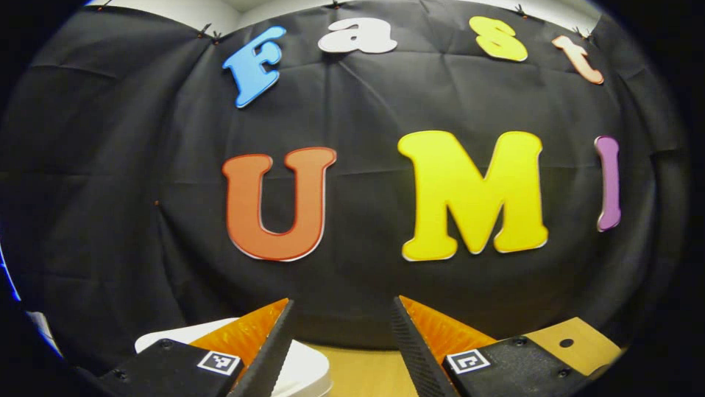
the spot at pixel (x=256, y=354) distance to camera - 7.0 cm.
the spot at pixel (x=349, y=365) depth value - 44.3 cm.
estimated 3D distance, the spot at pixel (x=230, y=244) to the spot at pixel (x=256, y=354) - 54.6 cm.
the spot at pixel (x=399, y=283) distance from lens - 45.4 cm.
